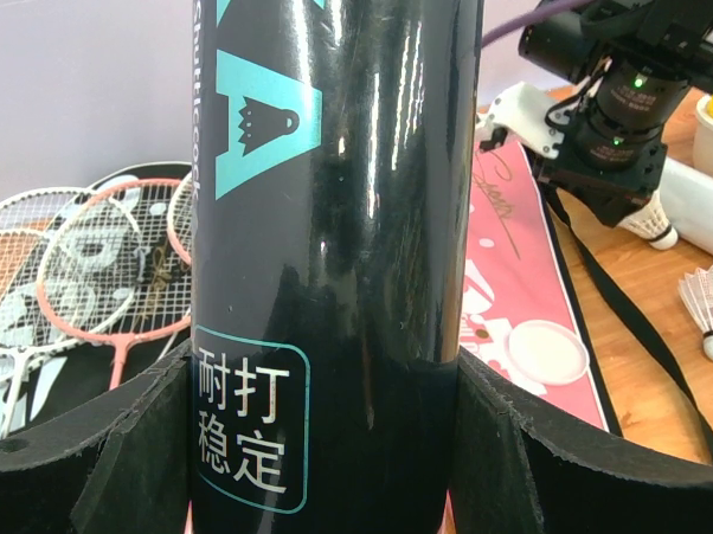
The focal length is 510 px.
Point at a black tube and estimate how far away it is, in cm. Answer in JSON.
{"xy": [334, 89], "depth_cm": 8.6}
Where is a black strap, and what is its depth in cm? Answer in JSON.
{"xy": [616, 301], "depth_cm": 48.9}
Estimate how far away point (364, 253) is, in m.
0.090
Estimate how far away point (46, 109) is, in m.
0.602
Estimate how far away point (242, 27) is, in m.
0.088
